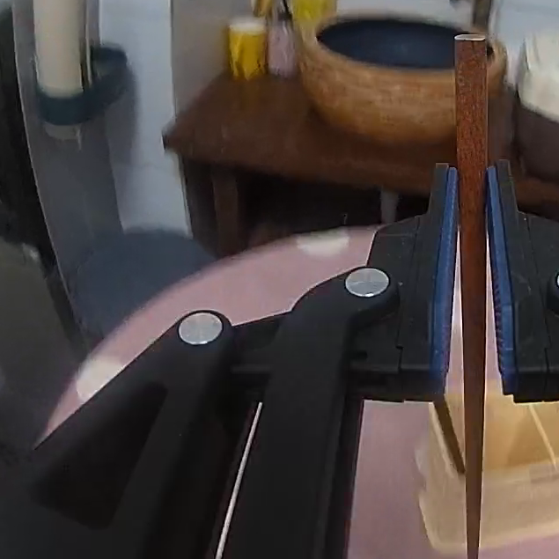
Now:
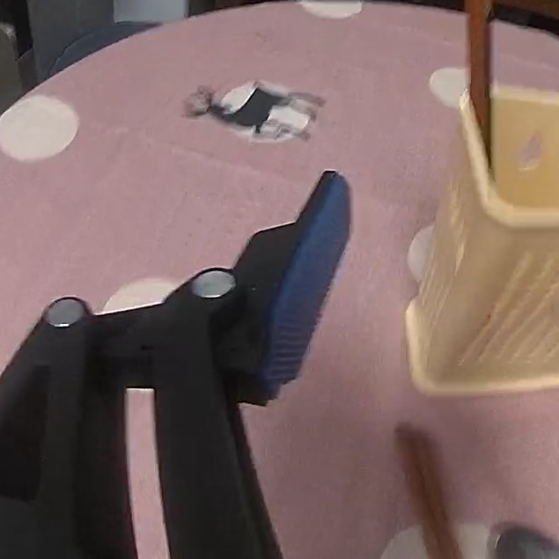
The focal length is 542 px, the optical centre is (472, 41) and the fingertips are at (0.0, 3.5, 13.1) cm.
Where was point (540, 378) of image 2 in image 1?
[521, 531]
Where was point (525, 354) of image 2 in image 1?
[510, 516]
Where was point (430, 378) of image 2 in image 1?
[441, 539]
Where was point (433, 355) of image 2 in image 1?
[442, 522]
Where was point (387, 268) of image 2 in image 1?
[400, 470]
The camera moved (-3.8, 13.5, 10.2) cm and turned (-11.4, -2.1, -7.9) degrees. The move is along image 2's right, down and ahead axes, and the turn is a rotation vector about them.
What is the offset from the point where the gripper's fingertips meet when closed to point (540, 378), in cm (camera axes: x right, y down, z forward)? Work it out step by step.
Match in image 1: (521, 531)
Lens distortion: too large to triangulate
Depth: about 25.5 cm
Right of the camera: about 3.7 cm
Down from the camera: about 18.6 cm
Offset = (right, down, depth) - fingertips = (3.7, 18.6, 25.5) - (0.0, 3.5, 13.1) = (3.7, 15.1, 12.4) cm
If I closed now, would that point be between the fingertips? no
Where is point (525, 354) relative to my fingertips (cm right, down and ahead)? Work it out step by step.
Match in image 1: (510, 516)
Lens distortion: too large to triangulate
Depth: about 23.2 cm
Right of the camera: about 2.6 cm
Down from the camera: about 15.3 cm
Offset = (right, down, depth) - fingertips = (2.6, 15.3, 23.2) - (0.0, 3.5, 13.1) = (2.6, 11.8, 10.1) cm
If I closed now, would that point be between the fingertips? no
